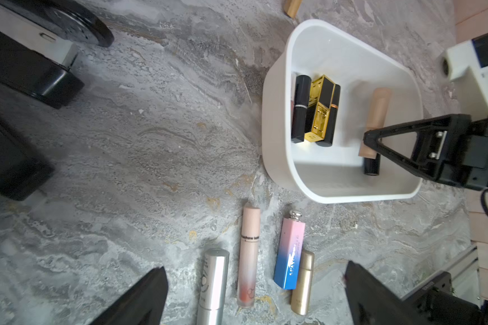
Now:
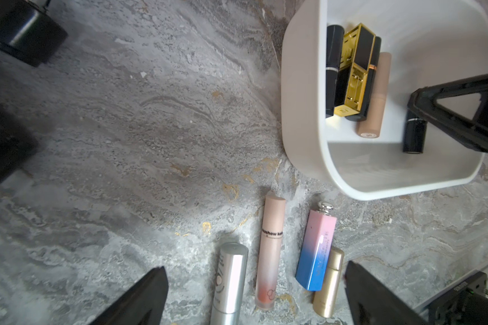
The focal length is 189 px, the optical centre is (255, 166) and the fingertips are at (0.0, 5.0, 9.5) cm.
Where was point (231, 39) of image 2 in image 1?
[212, 82]
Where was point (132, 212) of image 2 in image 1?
[128, 223]
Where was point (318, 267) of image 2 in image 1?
[292, 268]
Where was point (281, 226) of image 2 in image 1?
[257, 231]
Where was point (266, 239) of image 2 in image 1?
[245, 243]
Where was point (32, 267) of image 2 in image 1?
[40, 274]
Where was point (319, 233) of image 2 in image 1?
[290, 237]
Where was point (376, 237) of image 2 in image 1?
[345, 241]
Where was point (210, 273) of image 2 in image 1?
[196, 277]
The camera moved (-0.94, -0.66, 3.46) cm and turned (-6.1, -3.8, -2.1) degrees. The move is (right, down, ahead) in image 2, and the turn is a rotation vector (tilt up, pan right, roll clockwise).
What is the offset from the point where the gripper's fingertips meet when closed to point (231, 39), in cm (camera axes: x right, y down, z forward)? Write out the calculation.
In image 1: (212, 82)
Lens distortion: small
With the camera's turn undone = (212, 82) rotated by (6.1, 3.8, 2.1) degrees = (227, 56)
Shift in y = 56 − 39 = 17 px
Pixels from centre = 56 − 166 = -110 px
Depth = (focal length × move down − pixels from centre × move ahead) / shift = (189 × (-0.66) − (-110) × 3.46) / 17 = (-124.74 − (-380.6)) / 17 = 255.86 / 17 = 15.1 cm
Right of the camera ≈ -1.9 cm
Down from the camera ≈ -9.6 cm
Offset = (right, down, depth) − fingertips = (-1.9, -9.6, 15.1) − (0.0, 5.0, 9.5) = (-1.9, -14.6, 5.6) cm
Between the fingers? no
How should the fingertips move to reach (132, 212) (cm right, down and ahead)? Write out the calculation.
In image 1: (128, 223)
Lens distortion: small, but non-square pixels can throw off triangulation
Estimated depth ≈ 13.2 cm
Right of the camera ≈ -8.6 cm
Down from the camera ≈ 3.0 cm
Offset = (right, down, depth) − fingertips = (-8.6, 3.0, 13.2) − (0.0, 5.0, 9.5) = (-8.6, -2.0, 3.7) cm
Between the fingers? no
